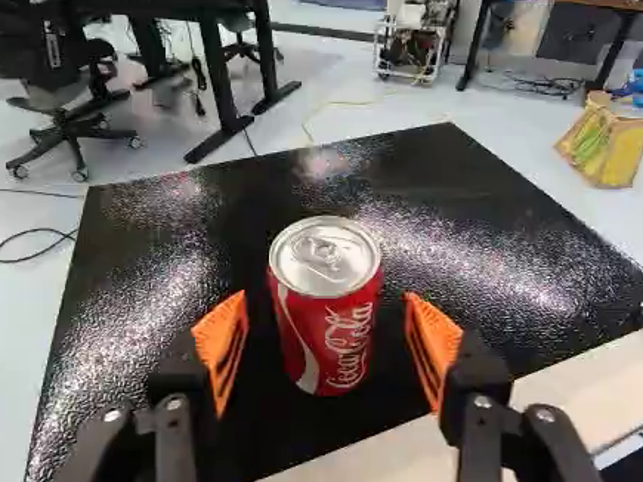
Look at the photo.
What depth would a depth sensor at the camera report for point x=544, y=405?
a. 12cm
b. 6cm
c. 3cm
d. 23cm
a
What depth would a depth sensor at the camera report for the can at x=331, y=334?
a. 42cm
b. 27cm
c. 11cm
d. 17cm
d
What depth would a depth sensor at the camera report for point x=354, y=269?
a. 34cm
b. 16cm
b
